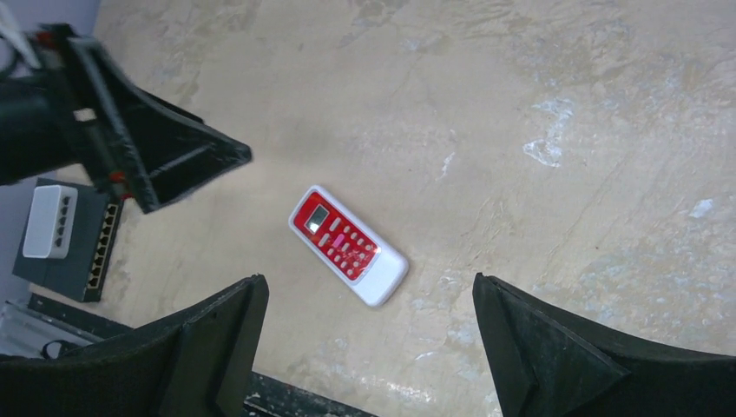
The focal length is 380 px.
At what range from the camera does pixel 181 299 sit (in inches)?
18.07

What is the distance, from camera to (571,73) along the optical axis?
31.2 cm

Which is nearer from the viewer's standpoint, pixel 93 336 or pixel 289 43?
pixel 289 43

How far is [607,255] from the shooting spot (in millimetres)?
281

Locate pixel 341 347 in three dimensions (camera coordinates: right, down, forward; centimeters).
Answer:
(-3.2, 12.8, 36.0)

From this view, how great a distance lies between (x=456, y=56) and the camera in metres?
0.36

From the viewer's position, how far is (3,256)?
0.60 metres

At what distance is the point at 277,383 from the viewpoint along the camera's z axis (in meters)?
0.38

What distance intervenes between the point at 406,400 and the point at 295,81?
35.7 centimetres

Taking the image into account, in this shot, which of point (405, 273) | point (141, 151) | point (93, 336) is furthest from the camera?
point (93, 336)

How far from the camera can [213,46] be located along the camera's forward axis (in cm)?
51.4

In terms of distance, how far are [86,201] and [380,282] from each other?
474 millimetres

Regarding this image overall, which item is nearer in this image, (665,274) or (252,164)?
(665,274)

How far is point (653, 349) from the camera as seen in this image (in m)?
0.07

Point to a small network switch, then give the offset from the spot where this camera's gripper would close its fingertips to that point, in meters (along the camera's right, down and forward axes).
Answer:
(61, 239), offset (-0.444, 0.010, 0.381)

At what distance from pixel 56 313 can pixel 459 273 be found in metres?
0.61

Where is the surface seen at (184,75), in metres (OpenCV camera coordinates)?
(-0.271, -0.197, 0.531)

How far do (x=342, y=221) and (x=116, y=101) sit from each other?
204mm
